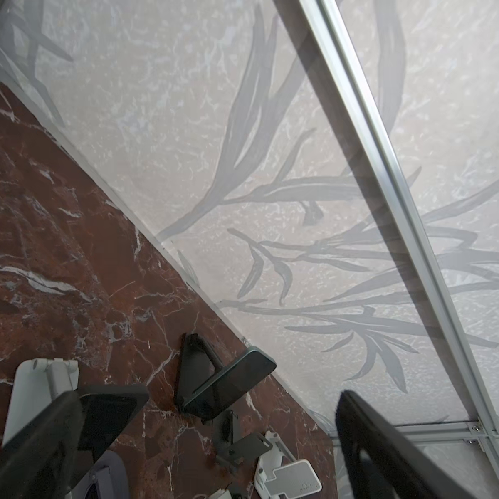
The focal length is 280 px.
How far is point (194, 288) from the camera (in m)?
0.59
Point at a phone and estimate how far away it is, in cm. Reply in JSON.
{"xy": [236, 378], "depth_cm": 41.5}
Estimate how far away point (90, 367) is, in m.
0.36
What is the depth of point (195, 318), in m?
0.55
